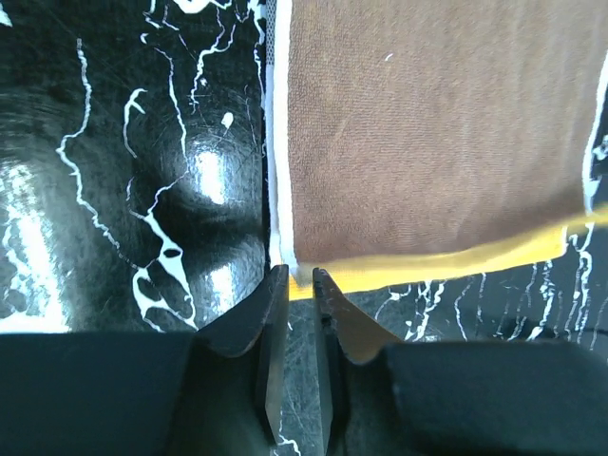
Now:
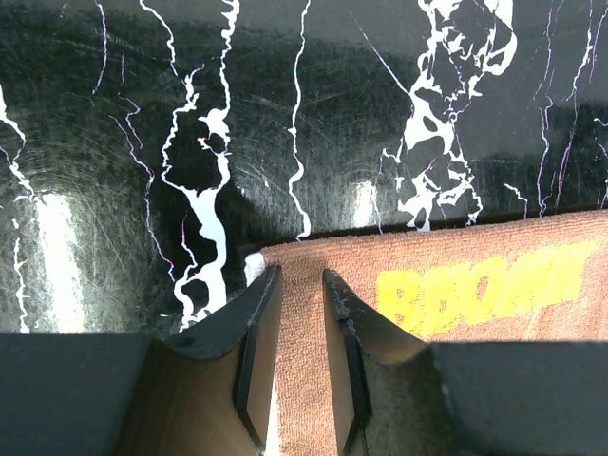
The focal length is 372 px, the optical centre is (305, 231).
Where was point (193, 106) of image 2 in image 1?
out of view
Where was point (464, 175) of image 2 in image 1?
out of view
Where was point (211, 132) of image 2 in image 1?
out of view
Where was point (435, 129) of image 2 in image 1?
out of view
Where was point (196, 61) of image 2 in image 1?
out of view
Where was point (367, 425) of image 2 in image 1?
on the gripper
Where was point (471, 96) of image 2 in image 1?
out of view
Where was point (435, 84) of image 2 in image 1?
out of view
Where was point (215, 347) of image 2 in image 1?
on the gripper
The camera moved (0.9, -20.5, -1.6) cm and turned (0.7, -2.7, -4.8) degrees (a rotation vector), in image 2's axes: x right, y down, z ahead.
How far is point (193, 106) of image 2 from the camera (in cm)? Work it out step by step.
Same point in image 1: out of view, so can't triangulate
Estimated depth ≈ 12.8 cm
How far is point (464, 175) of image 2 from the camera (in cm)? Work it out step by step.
Same point in image 1: out of view, so can't triangulate
Estimated depth ≈ 17.9 cm
